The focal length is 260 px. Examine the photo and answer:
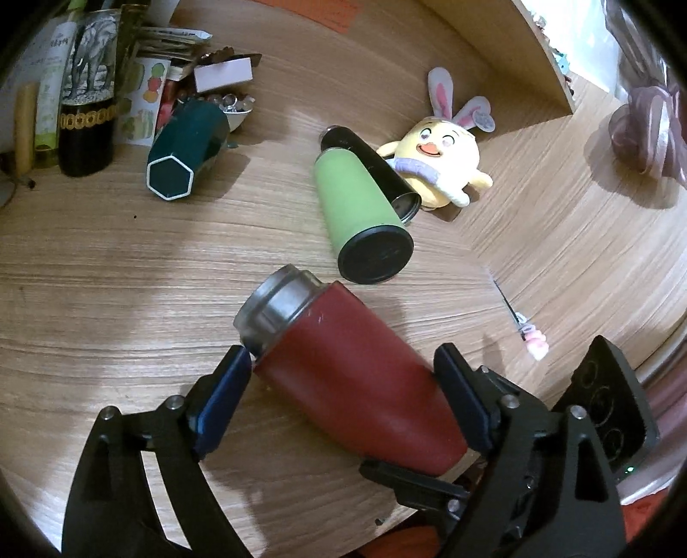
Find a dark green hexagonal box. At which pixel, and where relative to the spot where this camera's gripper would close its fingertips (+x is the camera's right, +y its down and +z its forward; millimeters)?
(185, 155), offset (-123, -130, 32)

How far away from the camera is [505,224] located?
16.34 inches

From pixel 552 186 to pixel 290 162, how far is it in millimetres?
440

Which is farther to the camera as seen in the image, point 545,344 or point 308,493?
point 545,344

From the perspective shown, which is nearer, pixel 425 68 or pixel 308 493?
pixel 308 493

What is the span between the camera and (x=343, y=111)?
0.408 m

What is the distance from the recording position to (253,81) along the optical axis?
306 mm

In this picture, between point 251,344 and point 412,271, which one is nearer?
point 251,344

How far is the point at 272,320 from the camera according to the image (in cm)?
10.9

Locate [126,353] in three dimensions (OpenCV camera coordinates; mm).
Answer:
(-118, 41, 103)

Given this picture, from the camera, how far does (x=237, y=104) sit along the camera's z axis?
0.862 feet

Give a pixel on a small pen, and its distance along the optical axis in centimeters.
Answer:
(522, 322), 37.3 centimeters

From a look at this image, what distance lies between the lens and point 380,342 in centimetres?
11.0

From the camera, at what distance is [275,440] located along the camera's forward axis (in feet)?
0.385

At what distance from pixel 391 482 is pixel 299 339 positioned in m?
0.083

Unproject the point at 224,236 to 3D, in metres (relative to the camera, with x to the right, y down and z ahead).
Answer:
(-0.096, -0.033, 0.198)

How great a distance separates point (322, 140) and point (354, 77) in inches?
5.25

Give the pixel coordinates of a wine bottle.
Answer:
[86, 99]

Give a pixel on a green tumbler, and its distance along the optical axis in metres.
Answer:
(361, 215), 0.209 metres

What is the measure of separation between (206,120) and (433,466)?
295 mm

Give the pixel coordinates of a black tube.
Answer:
(374, 172)

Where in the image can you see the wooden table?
(107, 279)

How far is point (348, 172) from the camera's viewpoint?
0.260 meters
